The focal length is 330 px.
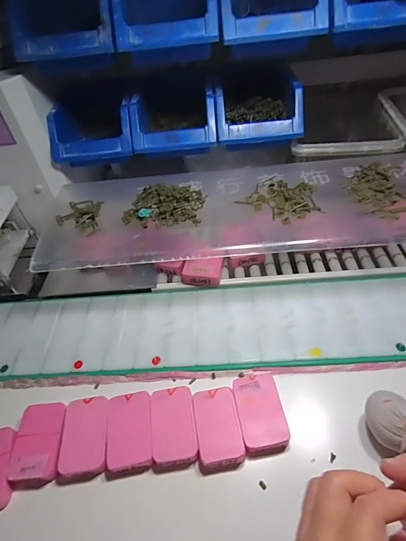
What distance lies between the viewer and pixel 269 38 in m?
0.401

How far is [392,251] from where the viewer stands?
498 mm

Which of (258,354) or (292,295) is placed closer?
(258,354)

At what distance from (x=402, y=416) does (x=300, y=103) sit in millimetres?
408

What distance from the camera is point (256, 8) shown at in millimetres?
508

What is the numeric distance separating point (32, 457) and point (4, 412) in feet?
0.273

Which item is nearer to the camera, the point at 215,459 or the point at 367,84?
the point at 215,459

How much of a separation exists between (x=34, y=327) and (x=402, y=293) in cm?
48.5

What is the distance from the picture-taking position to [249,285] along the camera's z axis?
1.534 ft

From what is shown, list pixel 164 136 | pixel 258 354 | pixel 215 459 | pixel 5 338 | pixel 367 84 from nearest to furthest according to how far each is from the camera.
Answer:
pixel 215 459
pixel 258 354
pixel 5 338
pixel 164 136
pixel 367 84

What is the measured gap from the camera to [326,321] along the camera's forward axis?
16.35 inches

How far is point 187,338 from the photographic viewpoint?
419 millimetres

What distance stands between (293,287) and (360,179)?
0.166 meters

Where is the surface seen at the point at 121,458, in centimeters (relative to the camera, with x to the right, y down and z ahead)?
(-7.9, 18.3, 32.5)

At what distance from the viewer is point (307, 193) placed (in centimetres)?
43.4

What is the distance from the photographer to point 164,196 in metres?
0.440

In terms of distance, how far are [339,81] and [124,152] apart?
40.9 centimetres

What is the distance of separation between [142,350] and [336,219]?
0.341 meters

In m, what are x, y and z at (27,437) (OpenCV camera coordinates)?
(-0.182, 0.173, 0.347)

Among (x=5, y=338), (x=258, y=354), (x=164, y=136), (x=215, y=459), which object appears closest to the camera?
(x=215, y=459)

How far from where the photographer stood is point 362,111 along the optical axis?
612 mm

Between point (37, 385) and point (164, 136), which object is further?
point (164, 136)

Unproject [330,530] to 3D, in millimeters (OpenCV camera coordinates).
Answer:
(77, 158, 203)
